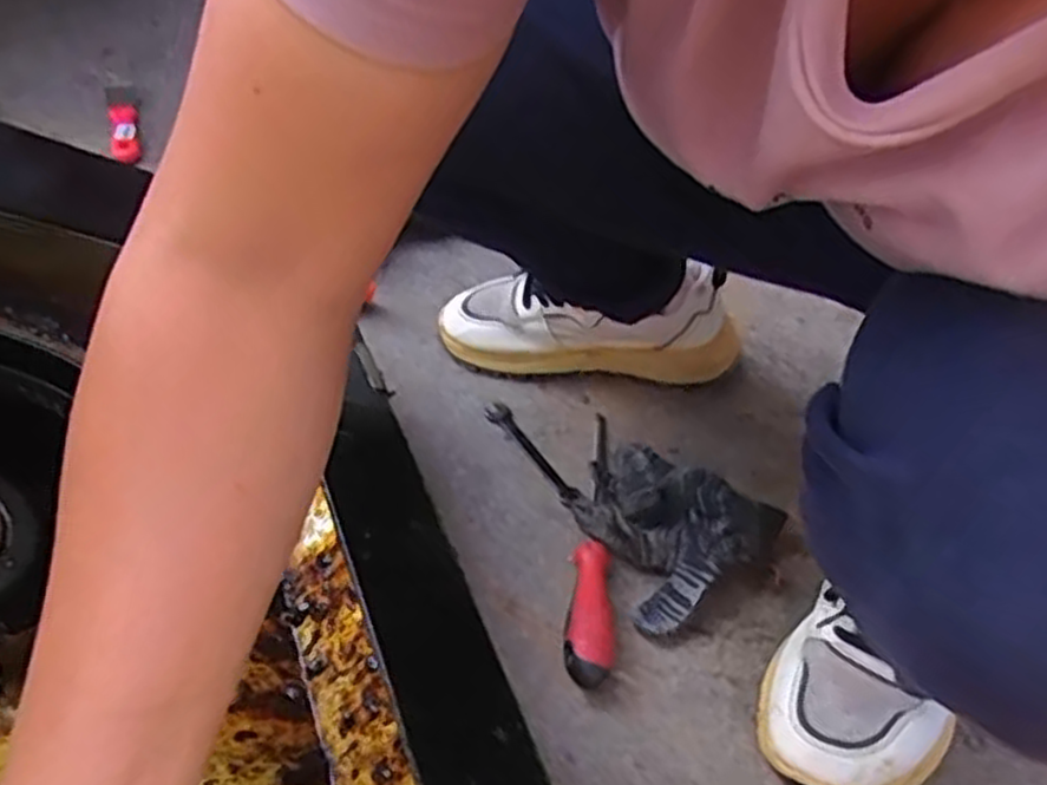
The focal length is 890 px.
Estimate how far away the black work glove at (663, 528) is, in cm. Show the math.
Edges: (638, 628), (781, 510)
Real size ≈ 13.4 cm
Size in the image = √((781 - 638)² + (628 - 510)²) = 185 px
Depth = focal length · real size / size in the image = 890 · 13.4 / 185 = 64.5 cm
